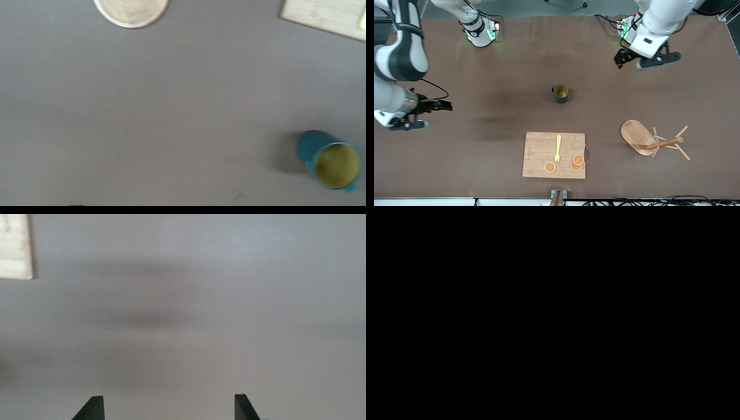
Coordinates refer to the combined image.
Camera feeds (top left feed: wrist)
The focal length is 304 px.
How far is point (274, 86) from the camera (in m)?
0.573
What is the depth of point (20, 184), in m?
0.621
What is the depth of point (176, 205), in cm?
62.0
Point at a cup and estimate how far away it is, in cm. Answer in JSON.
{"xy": [330, 161], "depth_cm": 56.3}
